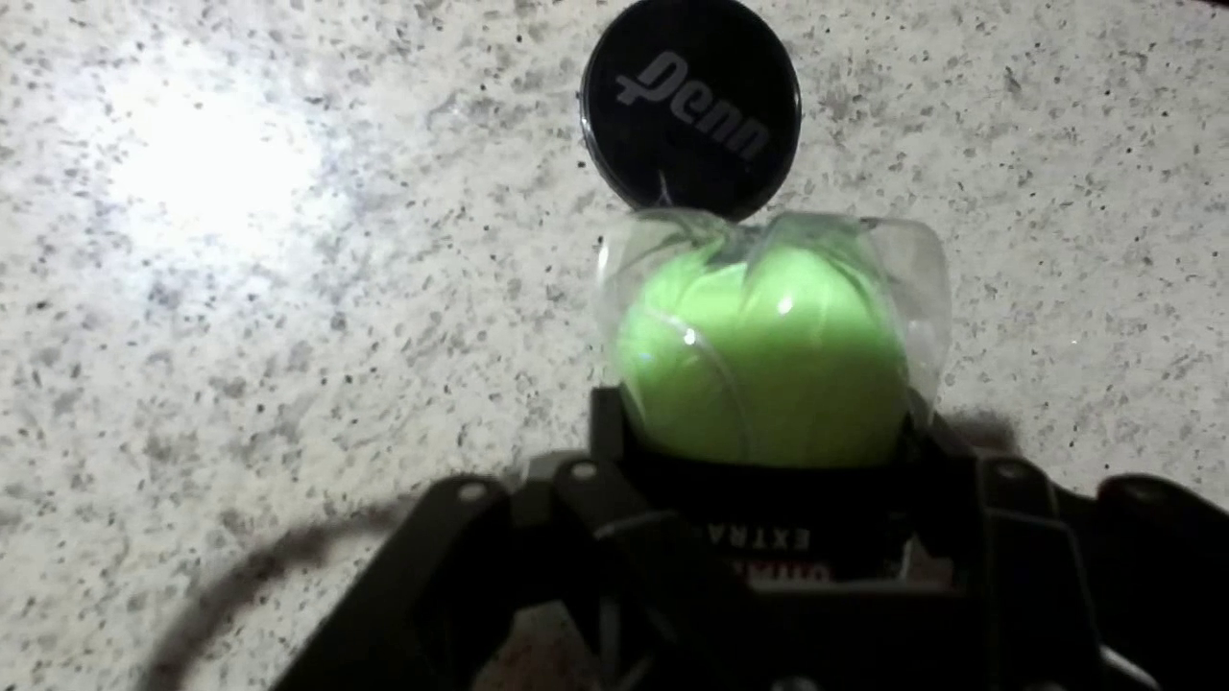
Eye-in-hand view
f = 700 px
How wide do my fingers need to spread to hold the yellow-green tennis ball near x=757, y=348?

6.0 centimetres, roughly.

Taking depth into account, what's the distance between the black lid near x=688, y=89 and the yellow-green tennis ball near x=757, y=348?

I get 12.6 centimetres.

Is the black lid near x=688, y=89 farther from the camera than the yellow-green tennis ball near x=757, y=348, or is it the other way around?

The more distant is the black lid.

